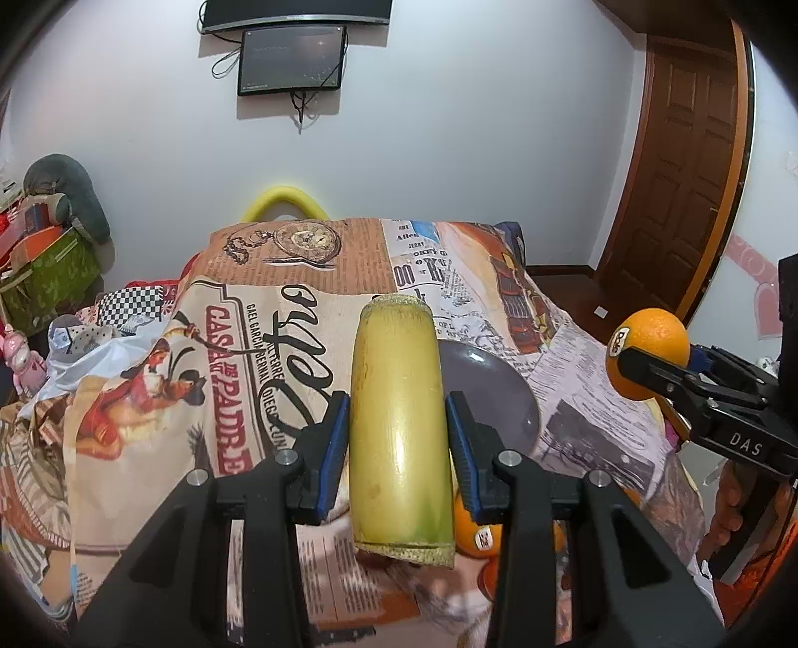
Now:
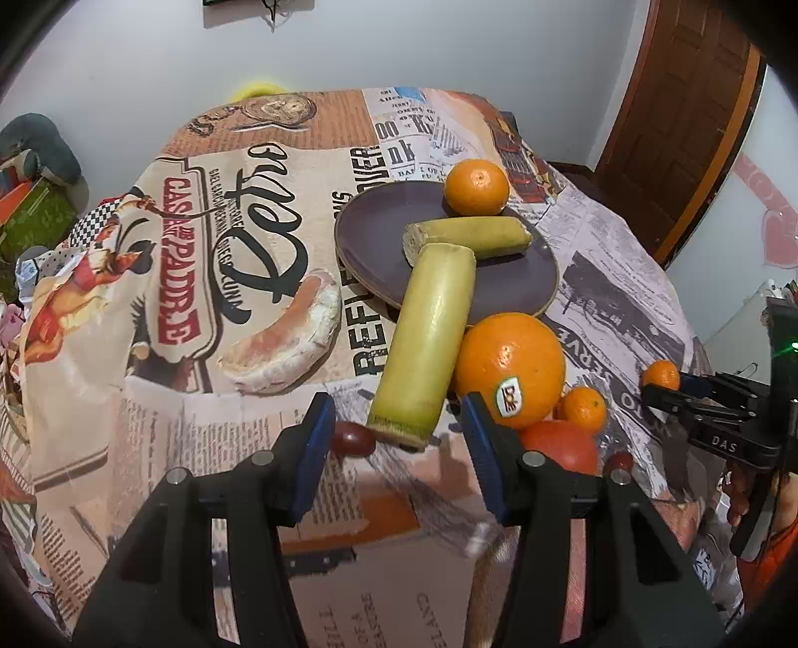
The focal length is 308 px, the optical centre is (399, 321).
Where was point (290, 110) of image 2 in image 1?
[317, 244]
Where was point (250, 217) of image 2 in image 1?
[289, 368]
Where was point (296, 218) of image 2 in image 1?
[327, 374]
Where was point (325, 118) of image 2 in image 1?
[349, 256]
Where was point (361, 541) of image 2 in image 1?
[379, 623]
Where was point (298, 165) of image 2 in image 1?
[326, 312]
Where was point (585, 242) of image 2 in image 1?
[570, 386]
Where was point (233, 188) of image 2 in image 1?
[270, 331]
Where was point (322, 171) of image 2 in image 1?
[348, 319]
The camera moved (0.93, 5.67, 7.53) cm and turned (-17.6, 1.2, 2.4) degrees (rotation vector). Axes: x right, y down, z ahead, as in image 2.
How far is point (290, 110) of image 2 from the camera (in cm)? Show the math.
In image 1: (317, 244)
Lens distortion: too large to triangulate
Depth ~ 39.7 cm
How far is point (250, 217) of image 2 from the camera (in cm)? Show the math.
In image 1: (289, 368)
Lens distortion: too large to triangulate
Depth ~ 25.8 cm
